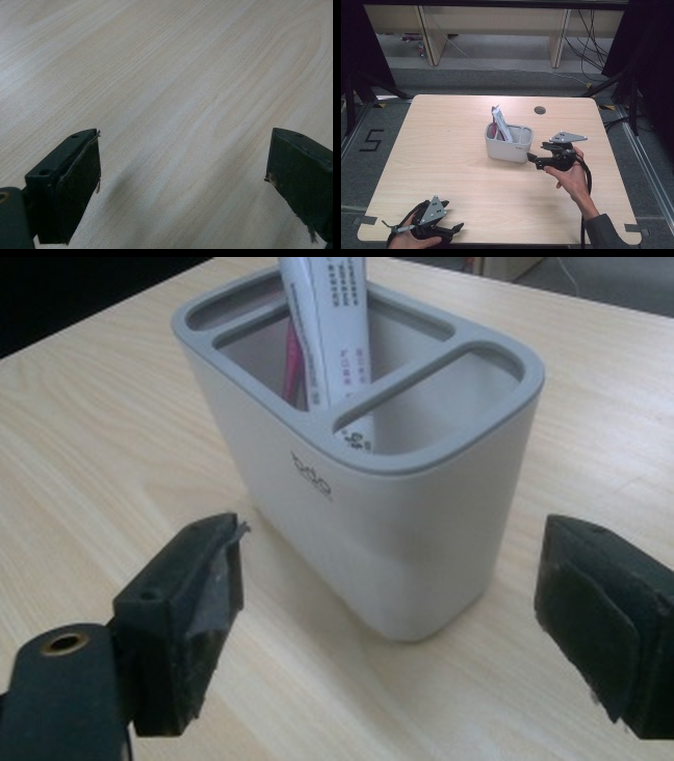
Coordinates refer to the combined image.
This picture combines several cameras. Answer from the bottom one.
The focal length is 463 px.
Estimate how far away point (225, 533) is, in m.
0.094
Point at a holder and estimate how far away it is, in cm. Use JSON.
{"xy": [365, 469], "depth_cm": 12.5}
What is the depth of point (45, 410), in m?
0.368
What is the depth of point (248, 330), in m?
0.191
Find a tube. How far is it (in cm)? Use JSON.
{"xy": [329, 321], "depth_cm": 18.1}
